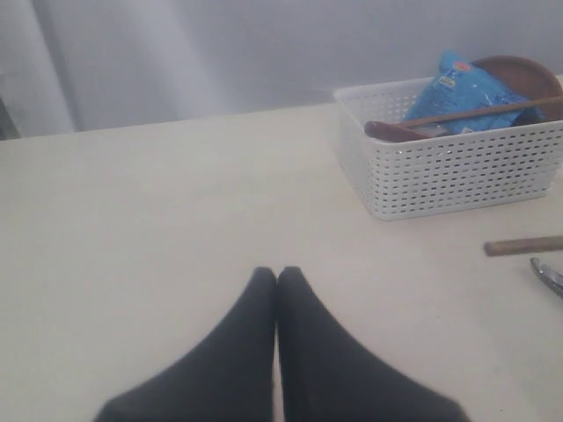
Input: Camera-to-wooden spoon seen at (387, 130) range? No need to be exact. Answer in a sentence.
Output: It's about 447 mm away.
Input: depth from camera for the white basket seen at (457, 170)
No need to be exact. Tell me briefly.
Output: 451 mm or so.
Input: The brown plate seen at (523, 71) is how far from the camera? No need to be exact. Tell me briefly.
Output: Estimated at 498 mm.
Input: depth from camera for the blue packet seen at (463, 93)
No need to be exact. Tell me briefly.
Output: Around 494 mm.
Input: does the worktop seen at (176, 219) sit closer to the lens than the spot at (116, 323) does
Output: nope
